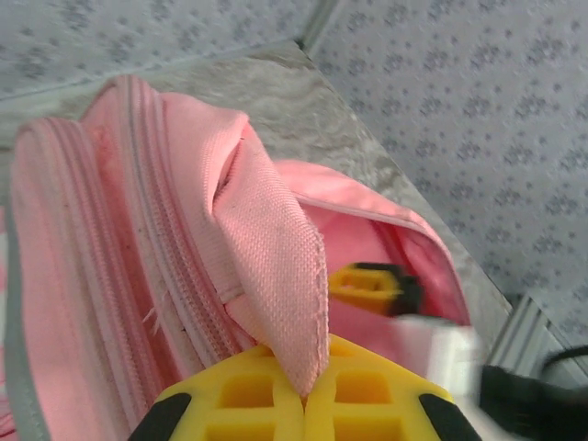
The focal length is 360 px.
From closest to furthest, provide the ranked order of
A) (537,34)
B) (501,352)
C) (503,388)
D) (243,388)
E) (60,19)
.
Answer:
(243,388) → (503,388) → (60,19) → (537,34) → (501,352)

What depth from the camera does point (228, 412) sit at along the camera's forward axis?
58mm

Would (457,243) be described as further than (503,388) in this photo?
Yes

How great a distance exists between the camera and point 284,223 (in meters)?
0.082

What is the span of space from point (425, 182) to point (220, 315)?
2.537 feet

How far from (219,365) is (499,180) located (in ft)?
2.434

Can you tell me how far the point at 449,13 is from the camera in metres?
0.617

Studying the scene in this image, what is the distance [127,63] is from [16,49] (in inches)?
5.91

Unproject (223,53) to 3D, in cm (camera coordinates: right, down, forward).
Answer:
(-13.9, -31.1, 66.7)

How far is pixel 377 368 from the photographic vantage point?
2.83 inches

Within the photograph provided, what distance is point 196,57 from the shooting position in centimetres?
63.3

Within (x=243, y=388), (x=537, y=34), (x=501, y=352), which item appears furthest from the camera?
(x=501, y=352)

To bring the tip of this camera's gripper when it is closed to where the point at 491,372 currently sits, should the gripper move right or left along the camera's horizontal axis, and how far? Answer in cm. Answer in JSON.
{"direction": "right", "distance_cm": 12.0}

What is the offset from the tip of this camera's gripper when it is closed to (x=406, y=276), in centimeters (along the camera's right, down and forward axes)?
(7.3, 0.3, 15.4)

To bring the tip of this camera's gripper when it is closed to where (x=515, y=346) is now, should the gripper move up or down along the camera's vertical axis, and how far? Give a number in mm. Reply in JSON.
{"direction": "down", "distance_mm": 199}

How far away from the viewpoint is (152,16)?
0.507 meters

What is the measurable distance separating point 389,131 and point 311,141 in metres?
0.231

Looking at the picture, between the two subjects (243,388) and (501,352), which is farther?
(501,352)

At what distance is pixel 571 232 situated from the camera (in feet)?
2.111

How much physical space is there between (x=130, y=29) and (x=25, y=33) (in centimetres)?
13.0

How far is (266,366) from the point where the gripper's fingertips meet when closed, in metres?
0.022

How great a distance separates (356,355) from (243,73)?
665mm

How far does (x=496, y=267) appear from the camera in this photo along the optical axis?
0.768 metres

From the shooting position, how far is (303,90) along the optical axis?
2.343 feet

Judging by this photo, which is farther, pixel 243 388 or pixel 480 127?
pixel 480 127

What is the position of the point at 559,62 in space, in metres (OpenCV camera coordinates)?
(0.400, -0.244, 0.547)

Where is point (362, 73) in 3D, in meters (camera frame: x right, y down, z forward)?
(0.139, -0.321, 0.780)
